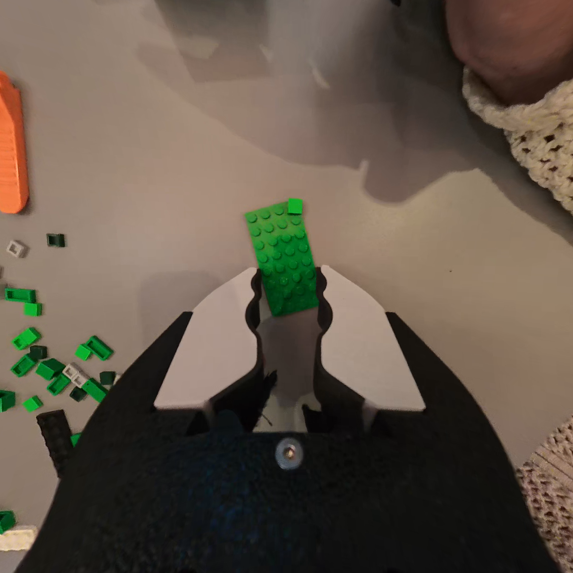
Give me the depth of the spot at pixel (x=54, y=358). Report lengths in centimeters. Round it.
16 centimeters
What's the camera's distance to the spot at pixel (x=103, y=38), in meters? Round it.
0.13 meters
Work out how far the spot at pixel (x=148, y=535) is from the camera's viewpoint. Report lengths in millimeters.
39 millimeters
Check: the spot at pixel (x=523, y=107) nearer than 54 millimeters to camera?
nope
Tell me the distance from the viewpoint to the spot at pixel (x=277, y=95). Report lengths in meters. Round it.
0.13 meters
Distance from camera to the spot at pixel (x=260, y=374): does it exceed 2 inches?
yep
